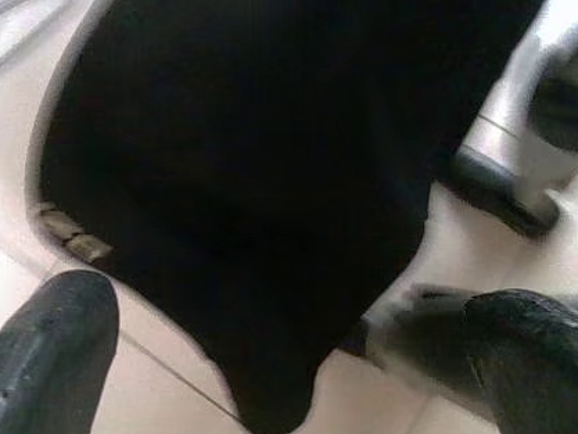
how far is it the point at (470, 339) to the point at (524, 366)
Use mm. Use a full sentence.
The point at (470, 339) and the point at (524, 366) sit about 20 mm from each other.
What distance is the point at (42, 383) from the camera at (mm)? Use a full sentence.
The distance from the camera to the point at (42, 383) is 63 mm.
From the camera's point of view, which is nearer: the point at (553, 146) or the point at (524, 366)? Use a full sentence.
Looking at the point at (553, 146) and the point at (524, 366), what sits nearer the lens is the point at (524, 366).
